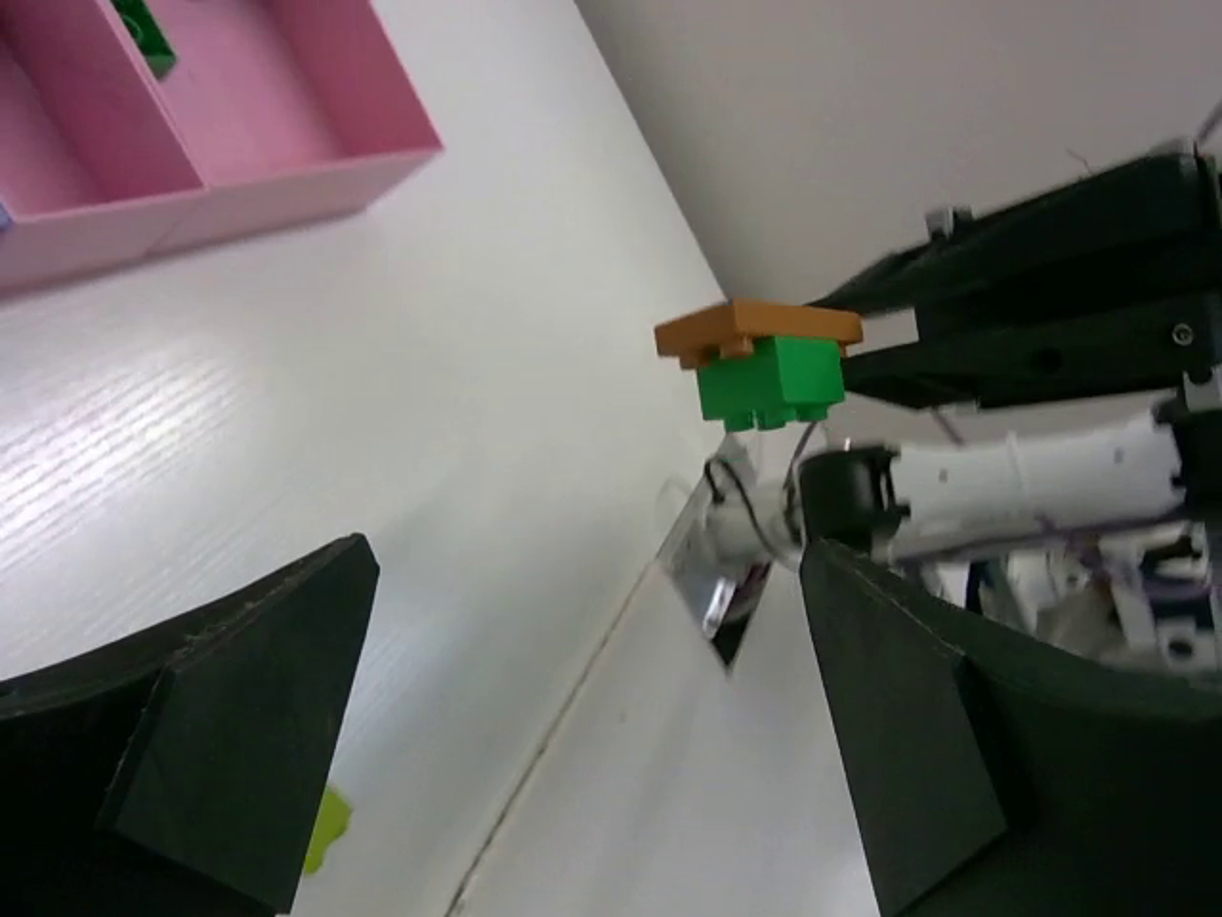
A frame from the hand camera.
Operator: With the camera turning rightward, would whatever is at the centre of the current view leave the shot later or earlier than the narrow pink bin seen at (x=100, y=180)?
Robot: Later
Operator: In a selfie-style mirrored version of this photo, is the narrow pink bin seen at (x=100, y=180) on the left side?
Robot: No
